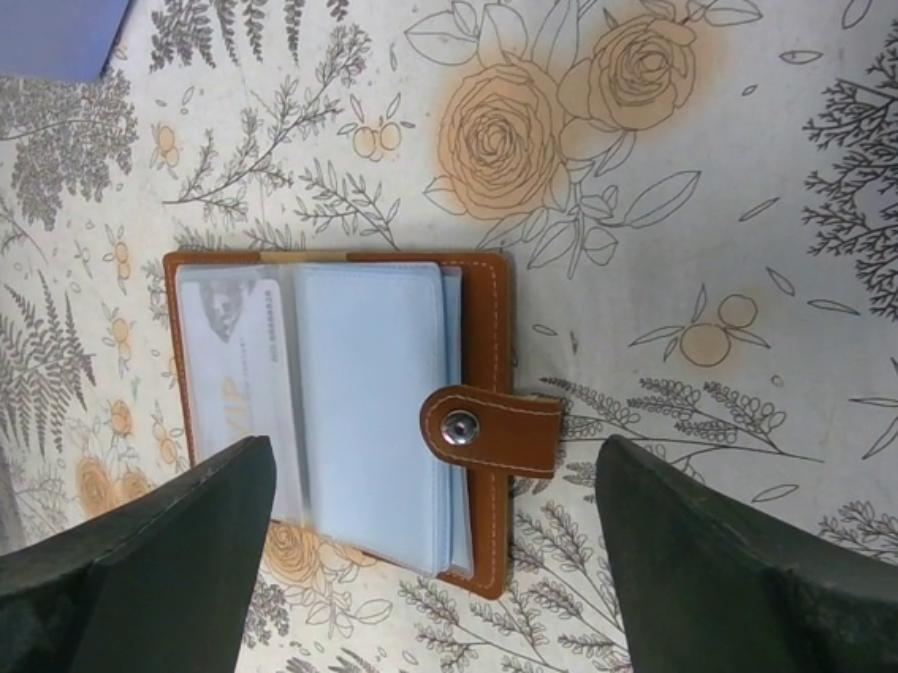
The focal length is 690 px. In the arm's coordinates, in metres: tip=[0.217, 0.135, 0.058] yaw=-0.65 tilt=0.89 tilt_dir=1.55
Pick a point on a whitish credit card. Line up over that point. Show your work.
Whitish credit card: pixel (239, 390)
Going straight down, the gripper lands at: (513, 416)
Offset right in the image ≈ -0.121 m
Offset up in the image ≈ -0.010 m (measured in the arm's xy plane; from this camera angle, the point appears above the landing spot)
Image right, in the arm's axes = (cos(yaw), sin(yaw)) = (cos(-0.65), sin(-0.65)) = (0.796, -0.605)
Image up, in the arm's axes = (-sin(yaw), cos(yaw)) = (0.605, 0.796)
Move = offset right × image right + offset up × image up = -0.121 × (0.796, -0.605) + (-0.010) × (0.605, 0.796) = (-0.102, 0.065) m
Goal = tip + move = (0.217, 0.135) + (-0.102, 0.065) = (0.115, 0.200) m
Length of the move = √((-0.102)² + 0.065²) = 0.121 m
Lined up already (within 0.02 m)? 0.121 ≥ 0.02, so no
